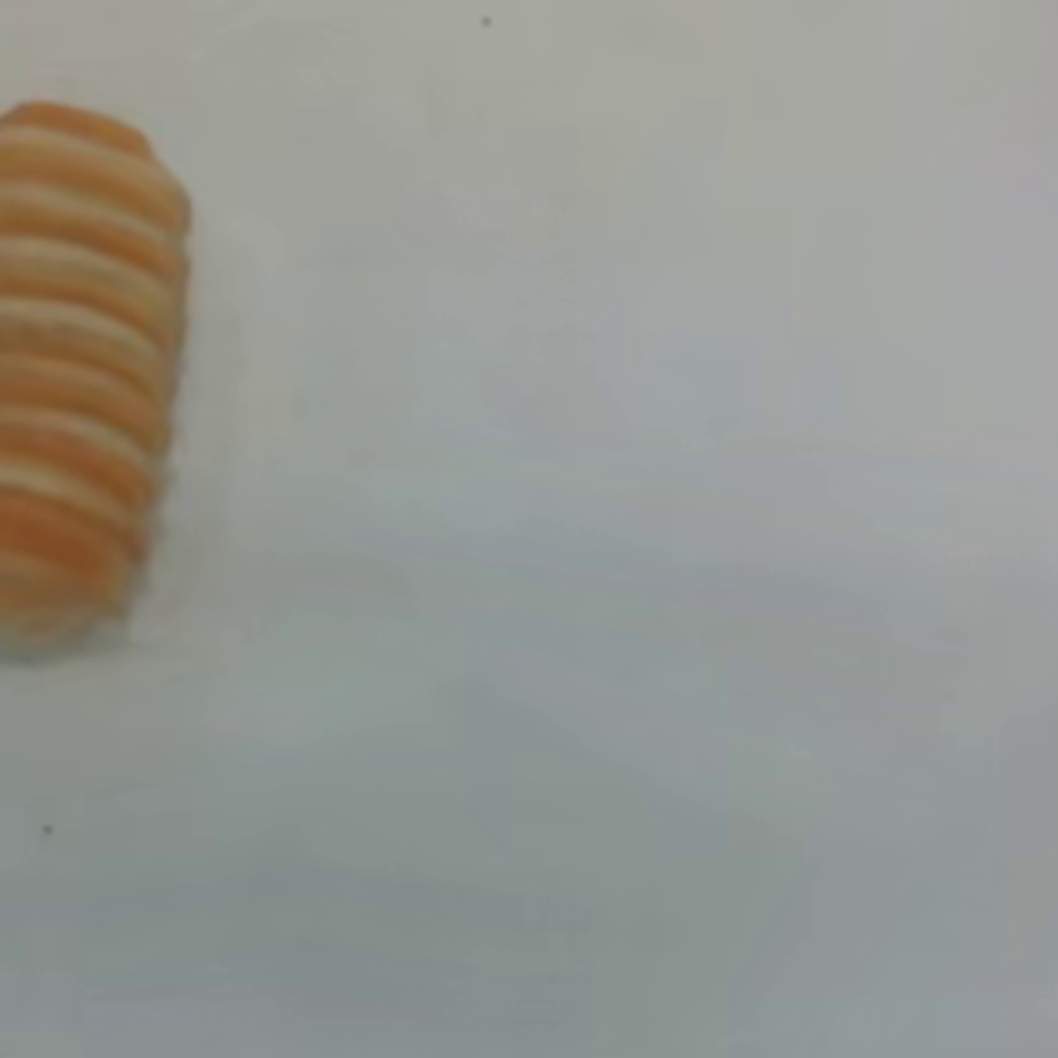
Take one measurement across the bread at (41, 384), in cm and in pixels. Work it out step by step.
Actual size ≈ 13.9 cm
Edge pixels: (2, 652), (83, 109)
Apparent size = √((83 - 2)² + (652 - 109)²) = 549 px
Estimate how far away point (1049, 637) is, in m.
0.498
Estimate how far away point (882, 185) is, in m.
0.558
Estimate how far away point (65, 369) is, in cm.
46.5
